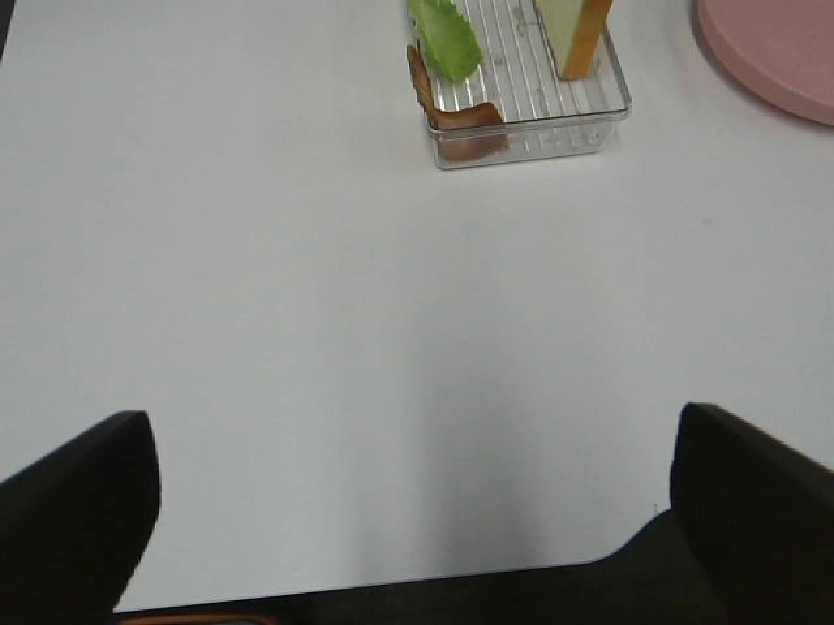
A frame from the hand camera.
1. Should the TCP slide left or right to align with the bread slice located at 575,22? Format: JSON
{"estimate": "right"}
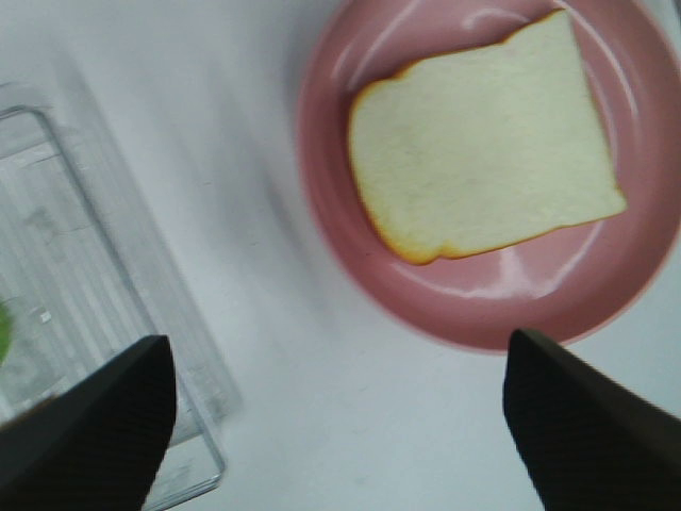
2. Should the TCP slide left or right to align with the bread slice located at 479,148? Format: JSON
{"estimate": "right"}
